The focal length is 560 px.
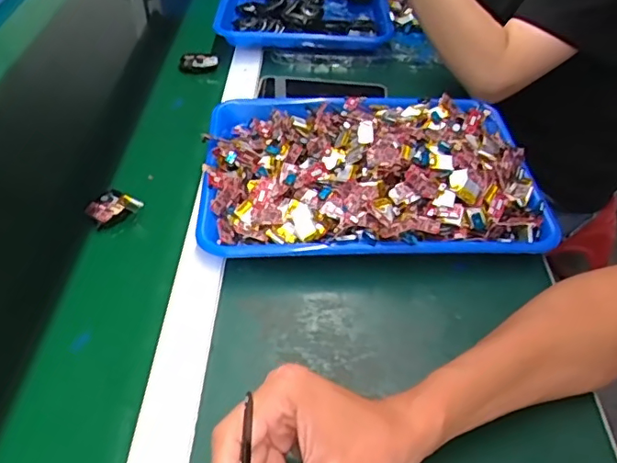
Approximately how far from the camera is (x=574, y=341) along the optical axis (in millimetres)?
385

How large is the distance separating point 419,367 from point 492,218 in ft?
0.50

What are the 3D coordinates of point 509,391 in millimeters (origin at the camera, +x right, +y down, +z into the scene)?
(133, 106, 371)

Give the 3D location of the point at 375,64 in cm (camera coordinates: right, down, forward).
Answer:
(9.3, -23.1, 77.4)

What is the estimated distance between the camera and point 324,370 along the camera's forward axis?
0.43m

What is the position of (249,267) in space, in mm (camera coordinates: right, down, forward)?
(-52, 32, 494)

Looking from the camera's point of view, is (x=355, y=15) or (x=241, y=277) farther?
(x=355, y=15)

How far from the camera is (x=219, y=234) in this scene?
1.699 feet

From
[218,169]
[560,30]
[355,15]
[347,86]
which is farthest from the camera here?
[355,15]

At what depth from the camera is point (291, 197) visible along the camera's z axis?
52.8cm

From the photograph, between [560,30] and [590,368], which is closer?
[590,368]

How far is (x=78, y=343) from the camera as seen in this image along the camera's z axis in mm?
449

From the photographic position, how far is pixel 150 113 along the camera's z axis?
0.70m

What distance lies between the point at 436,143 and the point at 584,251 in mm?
604

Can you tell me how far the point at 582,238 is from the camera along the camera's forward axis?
0.99 meters

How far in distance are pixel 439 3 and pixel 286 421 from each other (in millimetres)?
544

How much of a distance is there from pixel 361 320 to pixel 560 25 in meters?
0.43

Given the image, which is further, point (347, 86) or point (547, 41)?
point (347, 86)

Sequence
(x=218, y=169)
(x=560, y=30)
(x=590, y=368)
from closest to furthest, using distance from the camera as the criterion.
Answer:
(x=590, y=368)
(x=218, y=169)
(x=560, y=30)

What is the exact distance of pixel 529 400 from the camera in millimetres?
386

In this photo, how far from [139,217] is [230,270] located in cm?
14.3

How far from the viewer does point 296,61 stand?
781 millimetres

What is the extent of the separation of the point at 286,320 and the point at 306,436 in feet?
0.55
